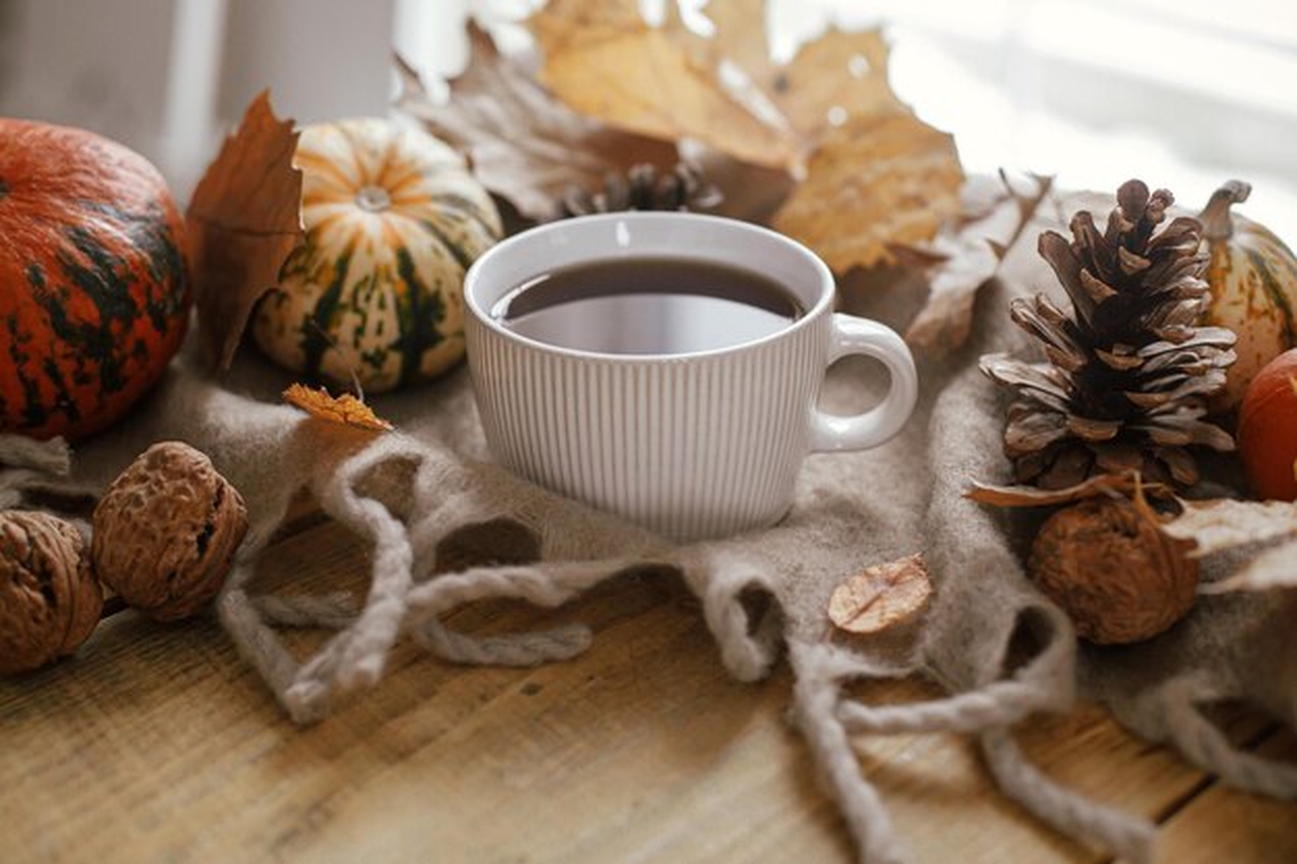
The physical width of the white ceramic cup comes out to 82 millimetres.
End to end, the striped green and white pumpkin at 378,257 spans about 76 millimetres.
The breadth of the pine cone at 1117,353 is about 79 millimetres.
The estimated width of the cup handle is 26 millimetres.
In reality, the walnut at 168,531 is 37 millimetres wide.
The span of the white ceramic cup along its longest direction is 116 millimetres.
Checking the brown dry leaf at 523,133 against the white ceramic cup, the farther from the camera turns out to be the brown dry leaf.
